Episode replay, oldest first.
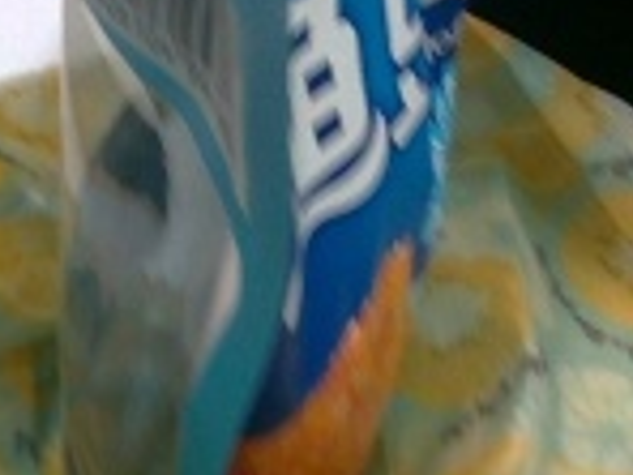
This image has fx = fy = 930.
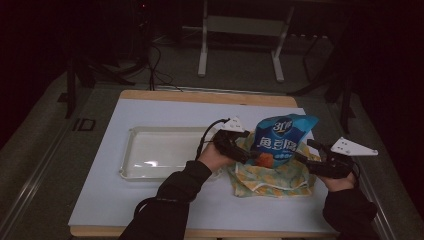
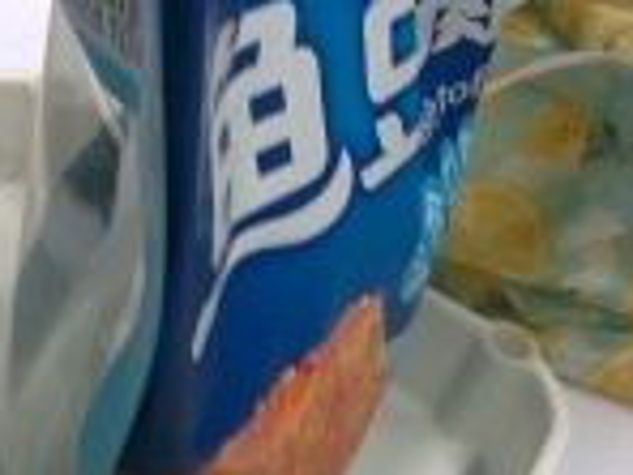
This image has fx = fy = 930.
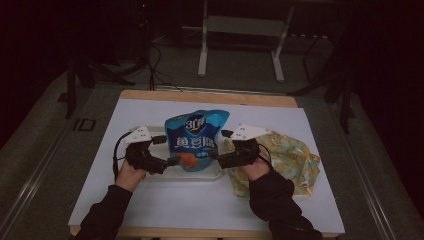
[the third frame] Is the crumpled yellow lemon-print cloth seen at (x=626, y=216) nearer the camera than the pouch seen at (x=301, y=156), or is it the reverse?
the pouch
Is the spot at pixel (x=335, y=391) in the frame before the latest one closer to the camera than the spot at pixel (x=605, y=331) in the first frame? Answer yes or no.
yes
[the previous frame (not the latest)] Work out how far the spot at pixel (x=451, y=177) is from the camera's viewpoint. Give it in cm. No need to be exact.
approx. 19 cm
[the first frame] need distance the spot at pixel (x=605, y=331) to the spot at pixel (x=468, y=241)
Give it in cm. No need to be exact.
approx. 5 cm
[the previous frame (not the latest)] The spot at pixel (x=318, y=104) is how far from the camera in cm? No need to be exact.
approx. 12 cm
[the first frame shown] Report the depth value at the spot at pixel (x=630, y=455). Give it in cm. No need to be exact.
approx. 23 cm
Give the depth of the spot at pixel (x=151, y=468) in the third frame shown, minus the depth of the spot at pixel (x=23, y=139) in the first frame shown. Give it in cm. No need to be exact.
-12 cm
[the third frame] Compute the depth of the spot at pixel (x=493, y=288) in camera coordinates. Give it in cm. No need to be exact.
approx. 30 cm
